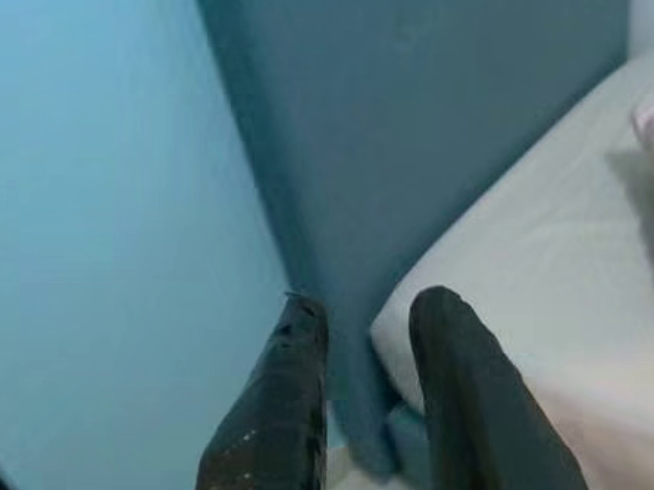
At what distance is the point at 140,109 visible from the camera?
0.57 meters

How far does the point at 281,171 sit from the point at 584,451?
42.5 cm

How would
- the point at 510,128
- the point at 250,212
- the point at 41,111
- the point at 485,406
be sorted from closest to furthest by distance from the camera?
the point at 485,406
the point at 41,111
the point at 250,212
the point at 510,128

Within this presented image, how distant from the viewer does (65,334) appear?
1.962 ft

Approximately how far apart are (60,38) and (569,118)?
810mm

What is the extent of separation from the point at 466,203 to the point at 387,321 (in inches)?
8.79

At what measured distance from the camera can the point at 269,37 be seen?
60.9 cm

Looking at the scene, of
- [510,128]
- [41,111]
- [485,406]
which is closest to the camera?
[485,406]

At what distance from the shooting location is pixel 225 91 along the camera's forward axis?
63.3 centimetres

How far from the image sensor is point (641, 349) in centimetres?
60.2

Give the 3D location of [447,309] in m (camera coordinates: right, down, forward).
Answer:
(0.019, 0.010, 0.097)

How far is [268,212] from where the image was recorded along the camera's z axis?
735 millimetres

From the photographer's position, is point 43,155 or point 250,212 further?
point 250,212

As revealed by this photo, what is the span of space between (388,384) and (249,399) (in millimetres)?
818

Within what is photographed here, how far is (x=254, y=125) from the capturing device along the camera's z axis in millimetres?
661

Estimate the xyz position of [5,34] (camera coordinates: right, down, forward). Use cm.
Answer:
(-25.8, -16.9, 47.4)

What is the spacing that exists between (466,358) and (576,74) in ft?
3.42

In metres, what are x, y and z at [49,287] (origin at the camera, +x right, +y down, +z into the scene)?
(-0.269, 0.041, 0.570)

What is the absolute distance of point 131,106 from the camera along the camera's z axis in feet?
1.85

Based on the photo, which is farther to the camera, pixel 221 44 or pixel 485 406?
pixel 221 44

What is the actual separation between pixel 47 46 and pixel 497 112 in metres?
0.62

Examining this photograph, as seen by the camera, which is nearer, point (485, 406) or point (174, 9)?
point (485, 406)

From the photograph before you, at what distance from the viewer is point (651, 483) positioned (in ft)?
1.75
